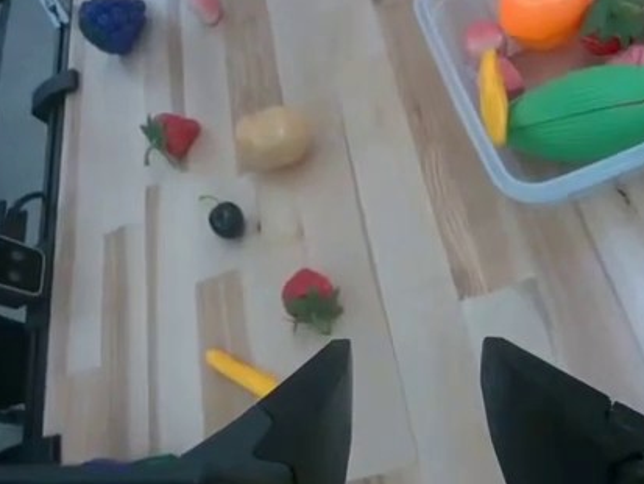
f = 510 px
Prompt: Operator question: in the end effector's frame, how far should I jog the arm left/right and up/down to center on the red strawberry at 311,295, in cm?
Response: To line the gripper up with the red strawberry at 311,295 in its own frame, it should move 4.5 centimeters to the left and 6.1 centimeters down.

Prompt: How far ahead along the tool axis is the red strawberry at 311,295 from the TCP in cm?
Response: The approach depth from the fingertips to the red strawberry at 311,295 is about 17.3 centimeters.

